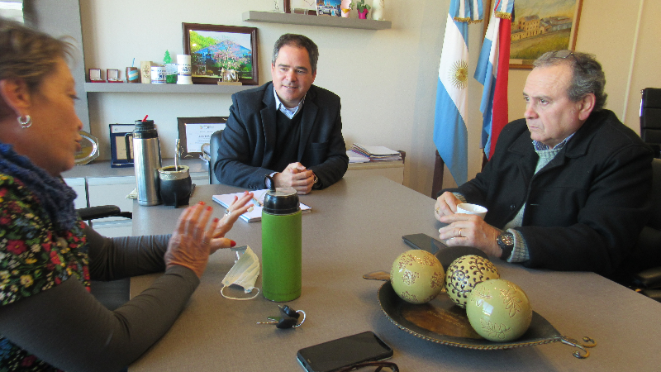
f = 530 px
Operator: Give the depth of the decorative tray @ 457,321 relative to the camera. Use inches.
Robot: Its depth is about 41 in.
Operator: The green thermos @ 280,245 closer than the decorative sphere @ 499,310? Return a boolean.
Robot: false
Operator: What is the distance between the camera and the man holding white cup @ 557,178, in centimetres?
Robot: It's 169 cm away.
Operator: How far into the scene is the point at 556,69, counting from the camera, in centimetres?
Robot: Approximately 169 cm.
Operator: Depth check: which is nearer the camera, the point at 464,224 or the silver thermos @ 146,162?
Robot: Going with the point at 464,224.
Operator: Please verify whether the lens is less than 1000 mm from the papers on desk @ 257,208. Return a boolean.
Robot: false
